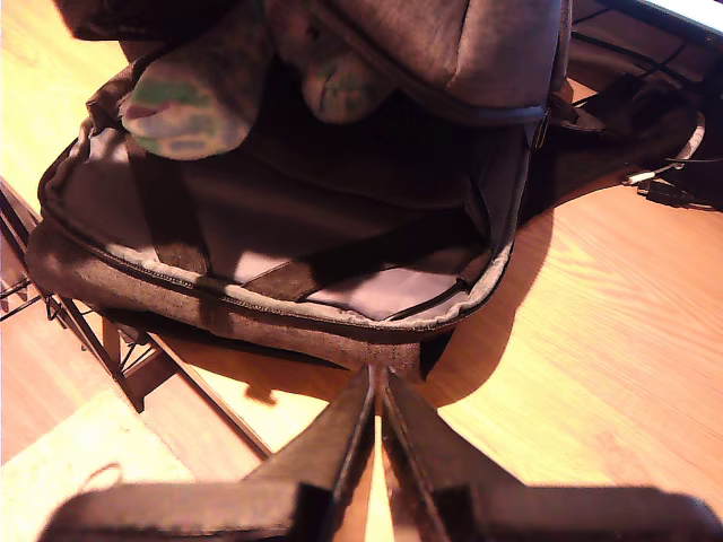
**Question:** When you look at this picture and think about how far things are from the camera, which would you say is nearer, point (584, 334) or point (669, 446)?
**Answer:** Point (669, 446).

**Question:** Is point (250, 253) nearer to the point the photo was taken from than point (671, 413)?
**Answer:** Yes.

**Question:** quick q: point (282, 424) under 800 mm from the cam?
**Answer:** Yes.

**Question:** Identify whichever of point (468, 116) and point (264, 426) lies farther from the camera.
**Answer:** Point (264, 426).

**Question:** Point (671, 413) from point (468, 116), distance, in millimetres?
**Answer:** Roughly 254 mm.

**Question:** How far are point (250, 253) and point (669, 446) from each other, in millimetres?
**Answer:** Roughly 291 mm.

